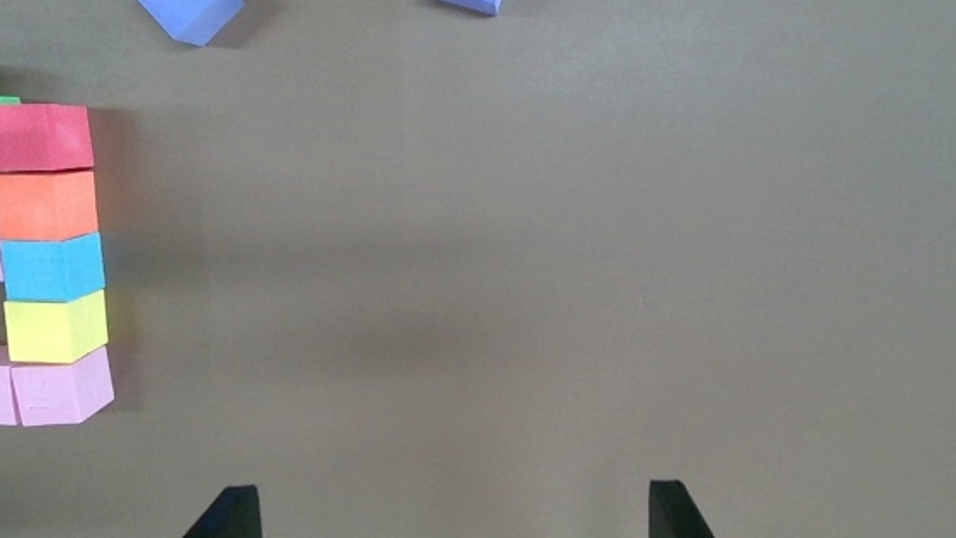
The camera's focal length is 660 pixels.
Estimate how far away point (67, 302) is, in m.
0.630
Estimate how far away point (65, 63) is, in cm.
64.2
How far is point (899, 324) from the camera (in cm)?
68.3
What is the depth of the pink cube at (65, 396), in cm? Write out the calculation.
Physical span ≈ 6.0 cm
Edge pixels: (59, 365), (71, 423)
Span in pixels = √((71 - 59)² + (423 - 365)²) = 59 px
Depth = focal length · physical span / span in pixels = 660 · 6.0 / 59 = 67.1 cm
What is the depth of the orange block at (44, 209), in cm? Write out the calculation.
Physical span ≈ 6.1 cm
Edge pixels: (43, 174), (46, 238)
Span in pixels = √((46 - 43)² + (238 - 174)²) = 64 px
Depth = focal length · physical span / span in pixels = 660 · 6.1 / 64 = 62.9 cm
